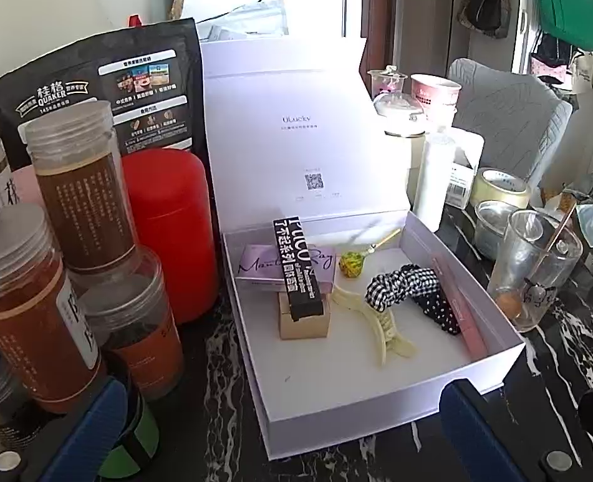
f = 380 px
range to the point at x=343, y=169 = 443 mm
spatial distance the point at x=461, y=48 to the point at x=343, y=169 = 2840 mm
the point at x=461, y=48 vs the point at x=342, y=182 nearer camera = The point at x=342, y=182
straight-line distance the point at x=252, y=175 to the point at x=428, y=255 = 216 mm
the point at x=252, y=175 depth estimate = 422 mm
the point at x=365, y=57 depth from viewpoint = 3670 mm
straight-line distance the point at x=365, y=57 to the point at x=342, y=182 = 3797 mm
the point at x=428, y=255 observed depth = 412 mm
